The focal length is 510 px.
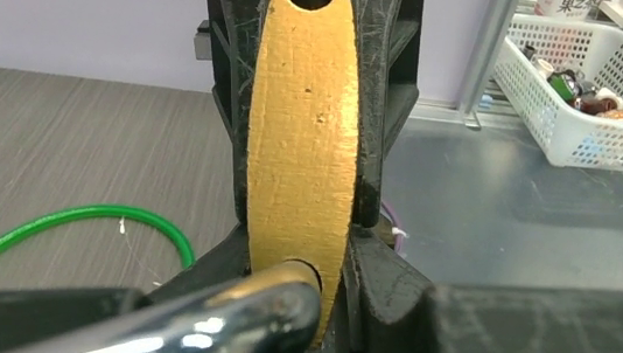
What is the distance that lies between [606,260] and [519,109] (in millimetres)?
289

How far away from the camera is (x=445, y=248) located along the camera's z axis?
572 millimetres

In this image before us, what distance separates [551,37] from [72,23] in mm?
811

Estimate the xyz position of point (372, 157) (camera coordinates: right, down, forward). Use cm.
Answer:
(1.3, -0.4, 11.0)

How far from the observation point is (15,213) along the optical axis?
1.736 feet

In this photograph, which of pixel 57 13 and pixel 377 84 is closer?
pixel 377 84

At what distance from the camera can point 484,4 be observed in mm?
706

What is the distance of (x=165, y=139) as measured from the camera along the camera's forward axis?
0.659 metres

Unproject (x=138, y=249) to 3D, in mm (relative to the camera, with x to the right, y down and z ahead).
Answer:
(-176, 74, 516)

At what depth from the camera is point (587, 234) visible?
0.620 m

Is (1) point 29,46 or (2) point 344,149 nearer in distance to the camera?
(2) point 344,149

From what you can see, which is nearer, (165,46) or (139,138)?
(139,138)

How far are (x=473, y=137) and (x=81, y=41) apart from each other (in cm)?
60.3

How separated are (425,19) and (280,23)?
0.695 meters

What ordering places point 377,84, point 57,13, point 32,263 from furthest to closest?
1. point 57,13
2. point 32,263
3. point 377,84

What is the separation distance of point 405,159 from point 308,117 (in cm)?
62.1

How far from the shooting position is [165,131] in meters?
0.671

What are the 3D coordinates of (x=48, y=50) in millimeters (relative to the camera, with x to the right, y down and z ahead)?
(-397, -189, 746)

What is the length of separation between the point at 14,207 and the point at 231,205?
22.9 centimetres

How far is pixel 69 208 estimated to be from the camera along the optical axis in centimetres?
54.5

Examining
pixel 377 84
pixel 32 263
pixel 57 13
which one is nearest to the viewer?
pixel 377 84

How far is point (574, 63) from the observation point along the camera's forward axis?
0.939 meters

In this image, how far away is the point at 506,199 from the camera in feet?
2.140
